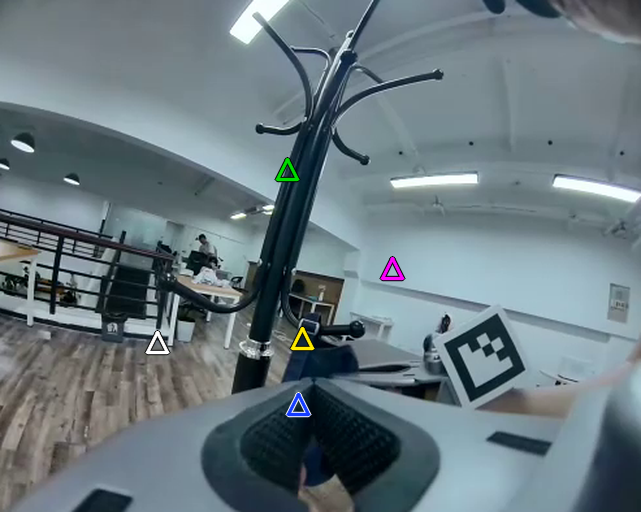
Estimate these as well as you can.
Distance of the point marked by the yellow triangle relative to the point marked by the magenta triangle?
approx. 381.9 cm

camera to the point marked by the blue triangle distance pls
approx. 8.0 cm

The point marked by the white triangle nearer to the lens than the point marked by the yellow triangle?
no

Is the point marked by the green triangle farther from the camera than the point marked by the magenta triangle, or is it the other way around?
the point marked by the magenta triangle

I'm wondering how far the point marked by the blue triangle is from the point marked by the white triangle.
approx. 246.1 cm

